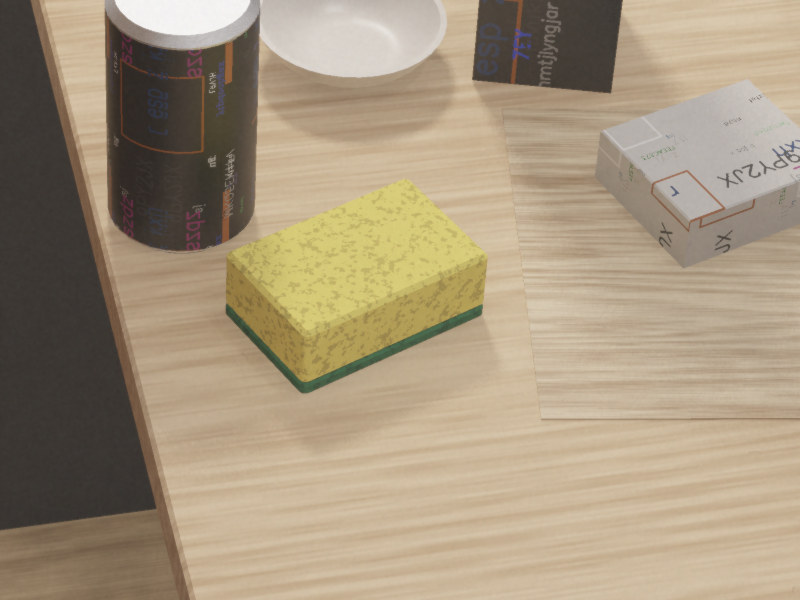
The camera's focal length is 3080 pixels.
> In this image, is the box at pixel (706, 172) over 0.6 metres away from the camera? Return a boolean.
true
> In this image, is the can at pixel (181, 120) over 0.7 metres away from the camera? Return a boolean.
true
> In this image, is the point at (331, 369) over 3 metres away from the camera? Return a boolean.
false
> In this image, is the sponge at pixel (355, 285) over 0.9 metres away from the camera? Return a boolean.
true
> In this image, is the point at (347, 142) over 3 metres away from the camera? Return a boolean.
false
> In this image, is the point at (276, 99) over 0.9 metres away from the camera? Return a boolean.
true
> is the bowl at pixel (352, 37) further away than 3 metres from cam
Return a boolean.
false
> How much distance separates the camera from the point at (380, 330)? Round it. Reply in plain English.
1.3 metres or so.
